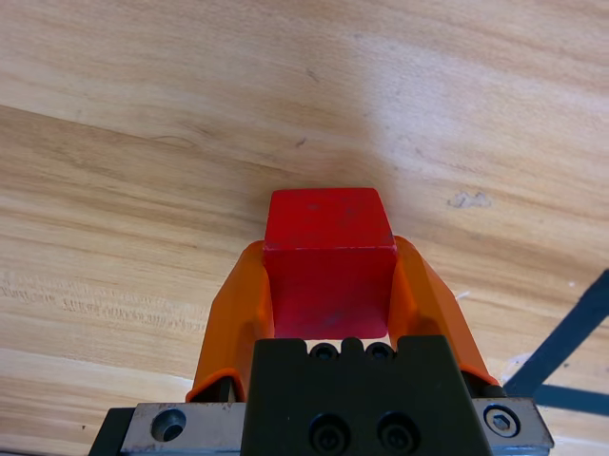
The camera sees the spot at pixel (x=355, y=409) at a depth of 65 millimeters.
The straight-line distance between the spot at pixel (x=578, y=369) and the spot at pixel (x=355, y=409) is 206 millimeters.
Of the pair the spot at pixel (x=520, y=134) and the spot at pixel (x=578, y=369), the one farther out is the spot at pixel (x=578, y=369).
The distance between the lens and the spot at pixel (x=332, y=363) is 73 millimeters.
